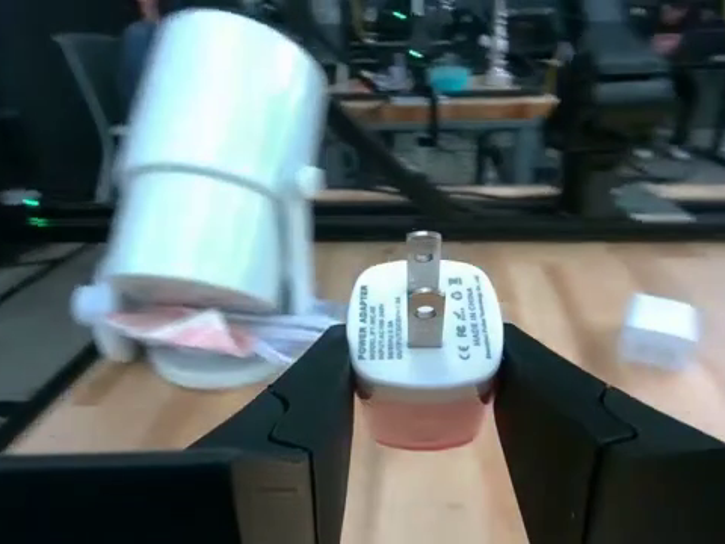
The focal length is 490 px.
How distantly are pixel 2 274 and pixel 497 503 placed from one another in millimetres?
3012

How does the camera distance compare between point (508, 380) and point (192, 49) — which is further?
point (192, 49)

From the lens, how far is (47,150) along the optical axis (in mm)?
552

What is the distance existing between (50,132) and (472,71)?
1344mm

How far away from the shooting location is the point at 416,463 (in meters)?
0.229

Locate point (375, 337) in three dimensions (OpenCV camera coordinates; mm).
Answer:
(3, 13, 95)

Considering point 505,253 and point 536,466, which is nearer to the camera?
point 536,466

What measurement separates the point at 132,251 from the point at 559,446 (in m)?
0.230

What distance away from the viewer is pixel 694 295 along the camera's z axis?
350mm

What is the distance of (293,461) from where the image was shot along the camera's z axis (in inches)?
2.30

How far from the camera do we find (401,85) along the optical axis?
1522 millimetres

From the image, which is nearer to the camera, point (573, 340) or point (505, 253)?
point (573, 340)

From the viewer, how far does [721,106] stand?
3.451m

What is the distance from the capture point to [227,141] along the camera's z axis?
0.829 feet

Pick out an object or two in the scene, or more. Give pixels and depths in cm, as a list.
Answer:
- pink-and-white power adapter [425,351]: 9.3 cm

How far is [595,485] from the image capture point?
60 mm

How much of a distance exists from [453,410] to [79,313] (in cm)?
27.9

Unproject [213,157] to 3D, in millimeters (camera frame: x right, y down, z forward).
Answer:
(-74, -57, 249)
